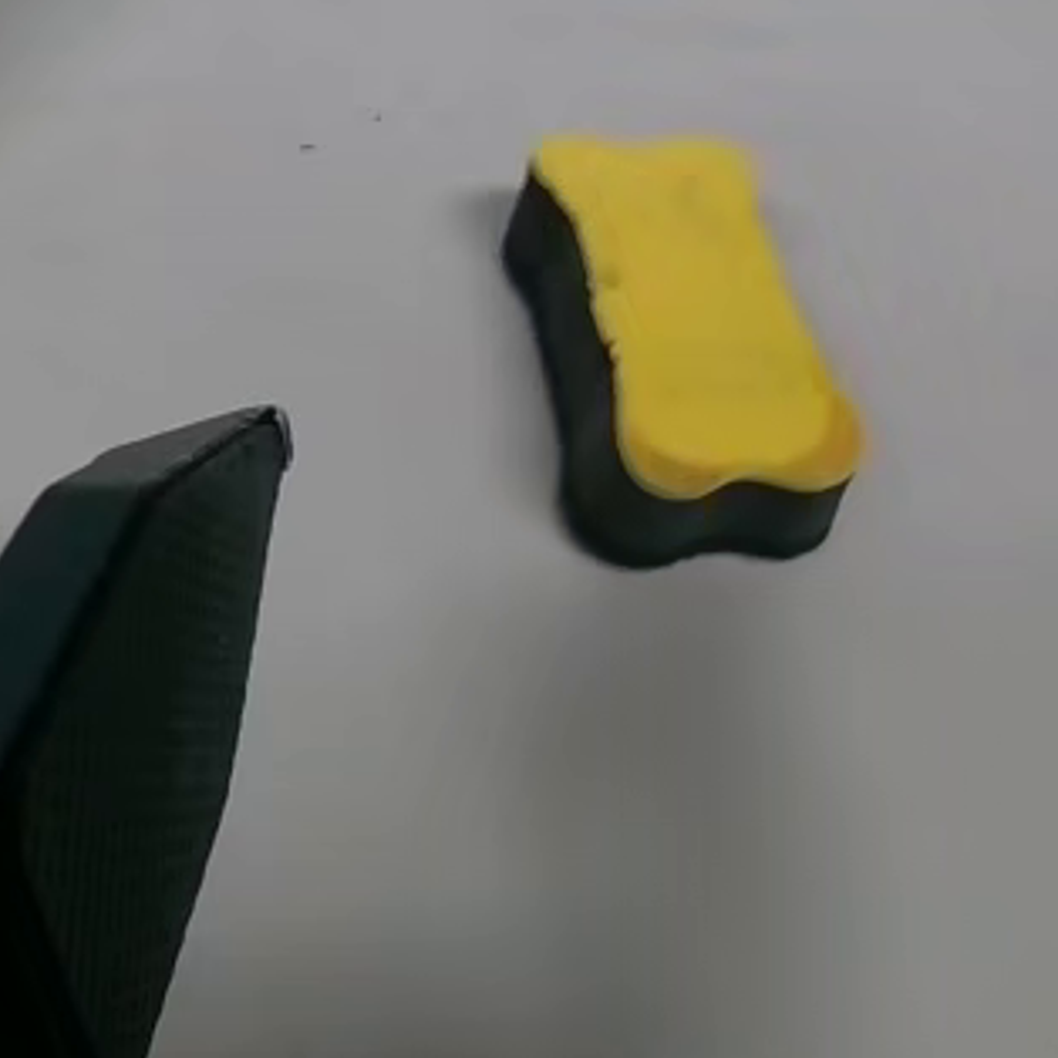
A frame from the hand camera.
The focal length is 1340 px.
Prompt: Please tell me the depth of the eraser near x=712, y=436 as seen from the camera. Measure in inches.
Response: 6.3 in.

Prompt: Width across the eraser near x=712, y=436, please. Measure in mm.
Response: 35 mm.

